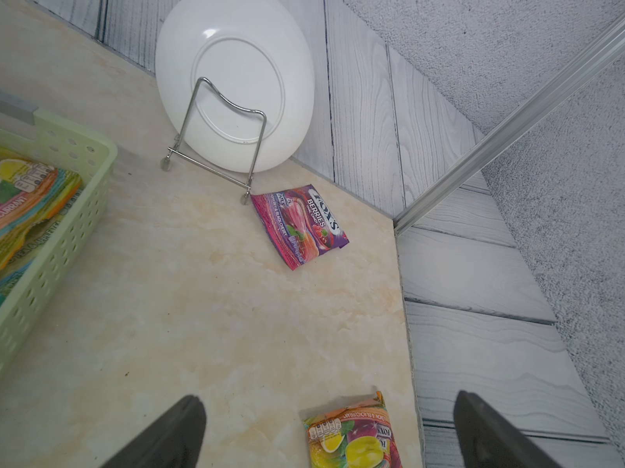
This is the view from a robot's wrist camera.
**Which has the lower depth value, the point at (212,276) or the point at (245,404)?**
point at (245,404)

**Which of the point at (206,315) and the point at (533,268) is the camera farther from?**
point at (533,268)

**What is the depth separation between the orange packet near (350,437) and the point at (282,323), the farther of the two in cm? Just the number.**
6.4

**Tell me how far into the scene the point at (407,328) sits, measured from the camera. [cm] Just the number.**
50.1

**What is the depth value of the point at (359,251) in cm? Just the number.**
51.9

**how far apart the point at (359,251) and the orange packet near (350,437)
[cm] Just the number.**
29.9

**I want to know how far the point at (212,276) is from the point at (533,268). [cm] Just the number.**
48.4

